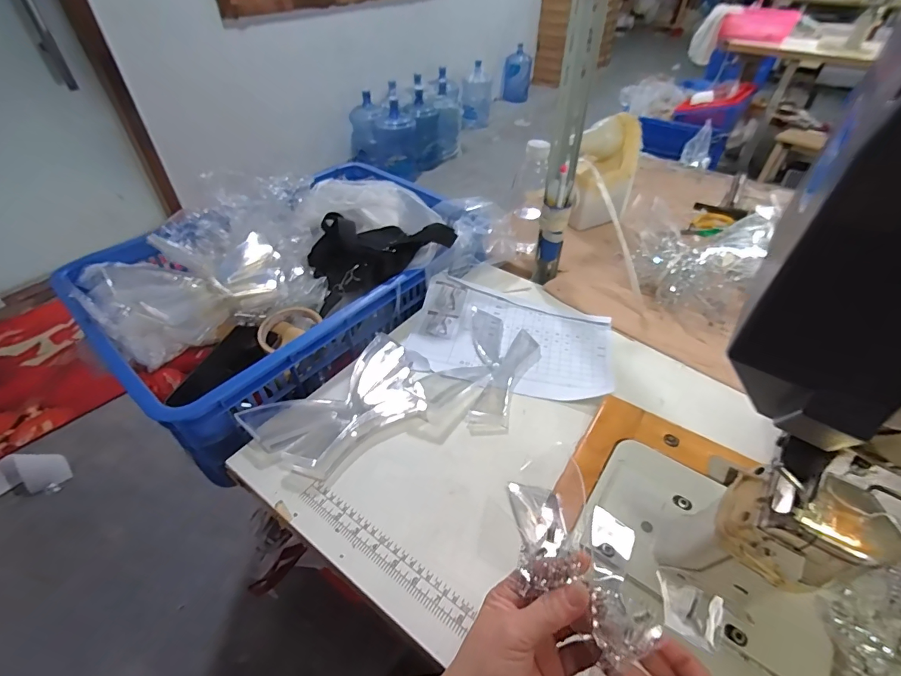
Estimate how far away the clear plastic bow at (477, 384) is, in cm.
57.4
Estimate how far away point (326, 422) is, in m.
0.52
